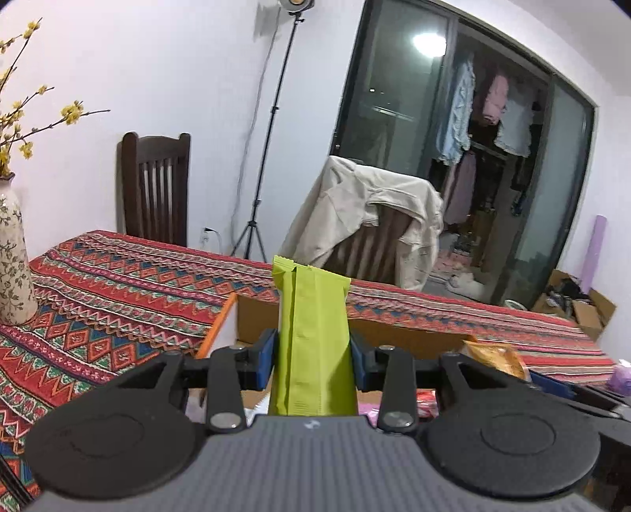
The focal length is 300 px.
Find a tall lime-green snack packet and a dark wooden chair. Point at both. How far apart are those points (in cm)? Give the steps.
Tall lime-green snack packet: pixel (314, 323), depth ≈ 13.6 cm
Dark wooden chair: pixel (156, 189), depth ≈ 80.2 cm
Offset in the image plane ≈ 54.7 cm
Depth offset = 80.2 - 13.6 = 66.6 cm
Total distance = √(offset in the image plane² + depth offset²) = √(54.7² + 66.6²) = 86.2 cm
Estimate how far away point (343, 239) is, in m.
1.119
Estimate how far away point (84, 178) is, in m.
0.494
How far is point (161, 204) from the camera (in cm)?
85.0
